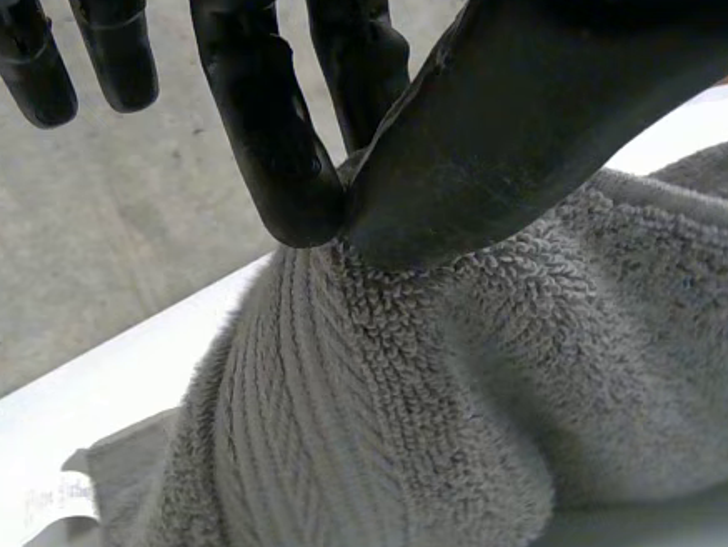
Can you tell how far the surface at <70, 209> is from the camera?
1) 66 centimetres
2) 38 centimetres
=> 1
Can you tell how far the surface at <179, 34> is from the camera?
1) 34 centimetres
2) 73 centimetres
3) 15 centimetres
=> 2
Can you tell how far the surface at <167, 224> is from the camera?
1) 73 centimetres
2) 223 centimetres
3) 128 centimetres
4) 42 centimetres
=> 1
Can you tell how far the surface at <80, 362> is from the camera?
1) 64 centimetres
2) 131 centimetres
3) 32 centimetres
4) 267 centimetres
=> 1
Can you tell how far the surface at <97, 286> is from the camera?
1) 34 centimetres
2) 68 centimetres
=> 2
Can you tell how far the surface at <159, 244> is from the camera?
1) 72 centimetres
2) 41 centimetres
=> 1
Give the depth of the surface at <105, 255> relative to the camera.
1) 110 centimetres
2) 69 centimetres
=> 2
